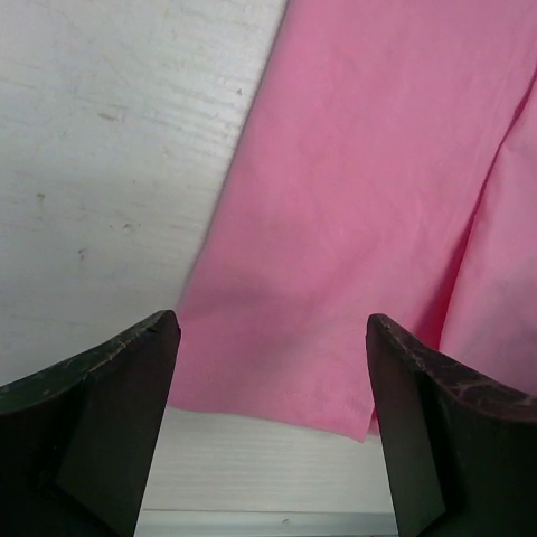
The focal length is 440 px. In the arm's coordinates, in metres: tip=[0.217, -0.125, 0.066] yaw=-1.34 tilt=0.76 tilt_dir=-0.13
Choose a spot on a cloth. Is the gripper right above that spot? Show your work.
Cloth: at (412, 125)
Going straight down, the gripper lands at: (238, 289)
Offset right in the image ≈ 0.083 m
Offset up in the image ≈ 0.074 m
Image right, in the arm's axes = (cos(yaw), sin(yaw)) = (cos(-1.34), sin(-1.34)) = (0.229, -0.973)
Image up, in the arm's axes = (-sin(yaw), cos(yaw)) = (0.973, 0.229)
Move = offset right * image right + offset up * image up = 0.083 * (0.229, -0.973) + 0.074 * (0.973, 0.229) = (0.091, -0.064) m
Target = tip + move = (0.217, -0.125) + (0.091, -0.064) = (0.308, -0.189) m
Length of the move = sqrt(0.091^2 + (-0.064)^2) = 0.111 m
Lined up (within 0.02 m)? 0.111 >= 0.02, so no
